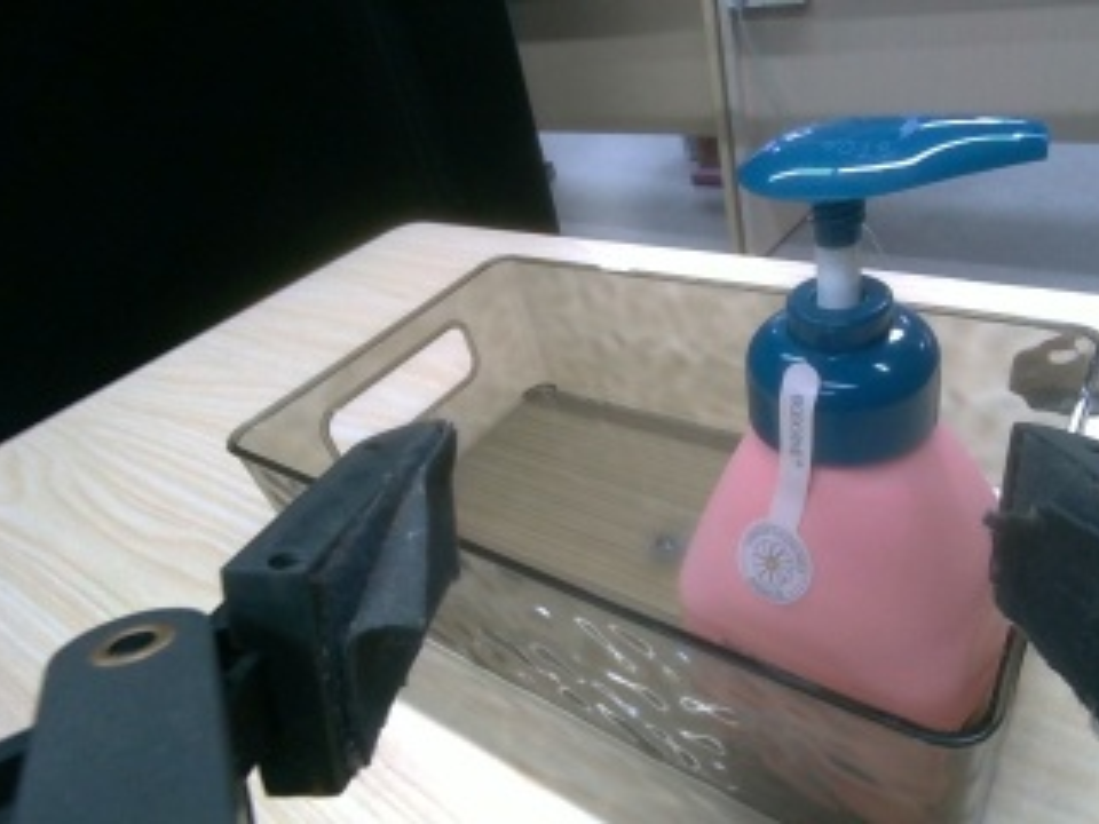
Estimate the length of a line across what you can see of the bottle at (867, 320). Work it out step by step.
Actual span ~ 10.9 cm
Endpoints: (836, 690), (884, 119)
Span in the image = sqrt((884 - 836)**2 + (690 - 119)**2) = 573 px
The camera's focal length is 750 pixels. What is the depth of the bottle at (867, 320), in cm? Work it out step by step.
Depth = focal length * actual span / span in the image = 750 * 10.9 / 573 = 14.3 cm
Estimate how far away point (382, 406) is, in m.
0.414
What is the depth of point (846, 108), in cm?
147.7
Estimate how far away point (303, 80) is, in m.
1.129
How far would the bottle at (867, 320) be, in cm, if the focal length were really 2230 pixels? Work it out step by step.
Depth = focal length * actual span / span in the image = 2230 * 10.9 / 573 = 42.4 cm
